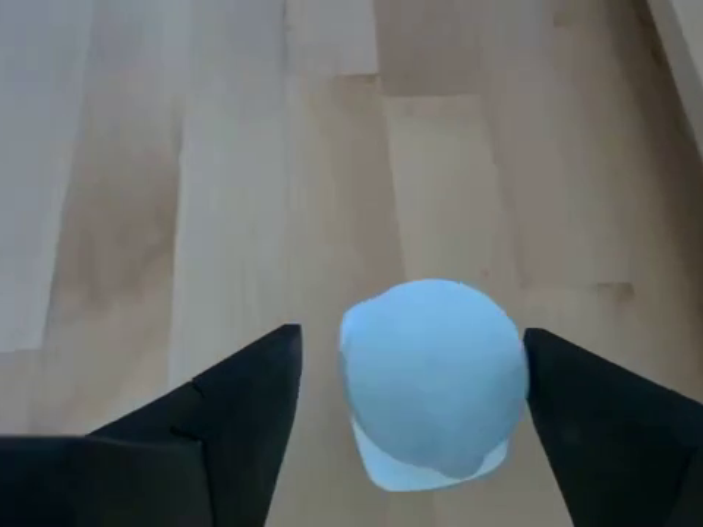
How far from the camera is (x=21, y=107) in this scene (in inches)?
8.83

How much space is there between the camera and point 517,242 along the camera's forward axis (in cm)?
19.9

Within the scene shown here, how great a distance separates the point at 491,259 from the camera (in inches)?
7.71

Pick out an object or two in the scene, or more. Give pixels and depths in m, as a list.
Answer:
- pale blue cap (432, 376): 0.099 m

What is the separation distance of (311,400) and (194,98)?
151mm

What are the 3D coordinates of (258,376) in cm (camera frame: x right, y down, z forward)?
(-1.5, 1.9, 7.9)

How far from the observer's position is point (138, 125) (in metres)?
0.22

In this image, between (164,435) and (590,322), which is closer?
(164,435)

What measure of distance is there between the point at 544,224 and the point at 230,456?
173mm

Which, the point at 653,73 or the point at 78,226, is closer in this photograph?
the point at 78,226

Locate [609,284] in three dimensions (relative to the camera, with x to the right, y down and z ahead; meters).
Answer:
(0.107, 0.009, 0.191)

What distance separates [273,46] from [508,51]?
11.9cm

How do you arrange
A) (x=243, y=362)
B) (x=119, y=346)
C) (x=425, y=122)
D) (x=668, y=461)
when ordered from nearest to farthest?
(x=668, y=461) → (x=243, y=362) → (x=119, y=346) → (x=425, y=122)

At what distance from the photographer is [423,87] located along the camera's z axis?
0.753 feet

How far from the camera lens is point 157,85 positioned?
229mm

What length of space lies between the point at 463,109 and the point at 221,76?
117mm

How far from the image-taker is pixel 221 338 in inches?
7.25

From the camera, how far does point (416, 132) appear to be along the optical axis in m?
0.22
